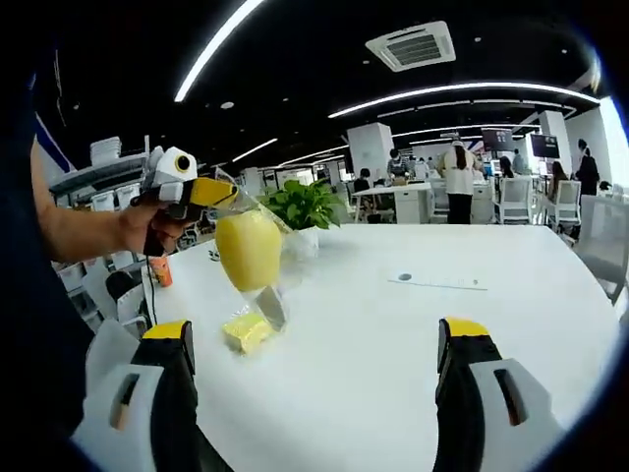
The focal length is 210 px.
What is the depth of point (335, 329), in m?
0.401
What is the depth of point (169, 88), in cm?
171.1
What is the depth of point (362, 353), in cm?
32.0
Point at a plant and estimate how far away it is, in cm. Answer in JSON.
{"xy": [302, 206], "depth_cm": 78.2}
